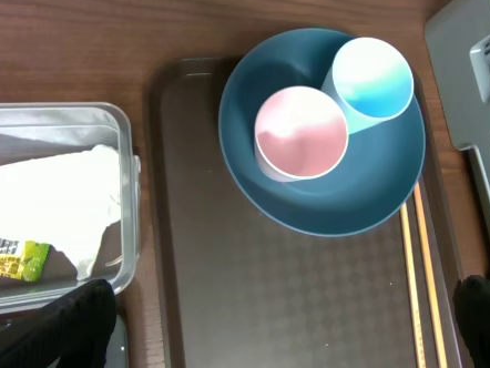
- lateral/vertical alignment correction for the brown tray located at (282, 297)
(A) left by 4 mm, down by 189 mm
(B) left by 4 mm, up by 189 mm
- (A) left by 4 mm, down by 189 mm
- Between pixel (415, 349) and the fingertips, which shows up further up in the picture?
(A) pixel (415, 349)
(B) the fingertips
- (B) the fingertips
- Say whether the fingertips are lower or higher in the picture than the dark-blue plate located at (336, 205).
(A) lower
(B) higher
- (A) lower
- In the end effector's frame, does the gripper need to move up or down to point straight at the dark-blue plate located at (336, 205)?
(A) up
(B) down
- (B) down
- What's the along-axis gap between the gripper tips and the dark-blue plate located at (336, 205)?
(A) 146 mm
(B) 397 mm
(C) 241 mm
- (C) 241 mm
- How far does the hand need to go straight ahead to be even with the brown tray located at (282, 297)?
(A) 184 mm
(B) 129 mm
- (A) 184 mm
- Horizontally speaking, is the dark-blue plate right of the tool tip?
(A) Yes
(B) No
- (A) Yes
